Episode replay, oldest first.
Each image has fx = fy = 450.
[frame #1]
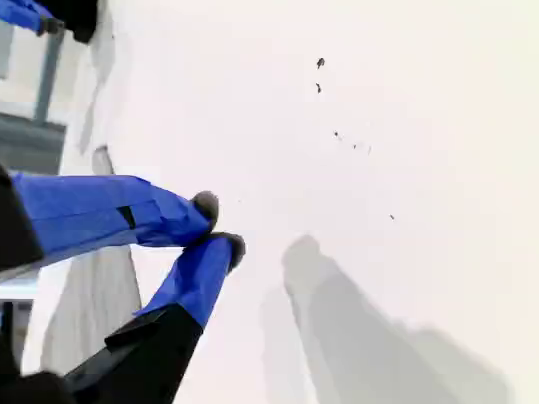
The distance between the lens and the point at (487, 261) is 10.0 cm.
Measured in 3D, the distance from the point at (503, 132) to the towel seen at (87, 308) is 38.6 cm.
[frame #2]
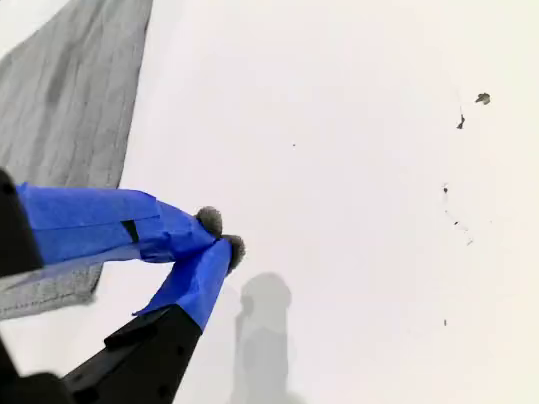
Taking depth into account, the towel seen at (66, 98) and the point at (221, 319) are 26.6 cm apart.
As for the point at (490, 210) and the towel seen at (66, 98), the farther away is the towel seen at (66, 98).
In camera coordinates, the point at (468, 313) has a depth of 11.7 cm.
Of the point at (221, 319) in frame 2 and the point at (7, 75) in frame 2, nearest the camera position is the point at (221, 319) in frame 2.
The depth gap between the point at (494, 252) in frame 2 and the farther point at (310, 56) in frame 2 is 7.1 cm.
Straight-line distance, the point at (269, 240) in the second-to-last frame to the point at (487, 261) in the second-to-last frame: 8.8 cm.
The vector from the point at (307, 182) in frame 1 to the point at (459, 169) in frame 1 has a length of 5.9 cm.
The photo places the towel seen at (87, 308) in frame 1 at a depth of 40.3 cm.
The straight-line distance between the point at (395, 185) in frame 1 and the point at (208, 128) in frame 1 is 13.2 cm.
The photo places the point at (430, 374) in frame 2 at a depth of 11.8 cm.
